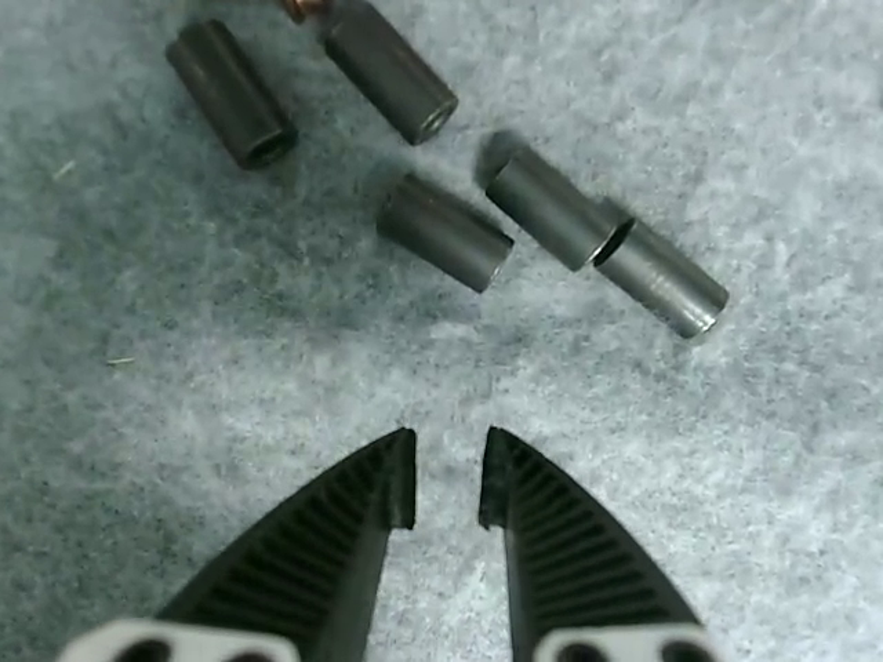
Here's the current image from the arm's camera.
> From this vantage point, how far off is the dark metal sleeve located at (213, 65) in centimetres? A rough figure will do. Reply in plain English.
Estimated at 16 cm.
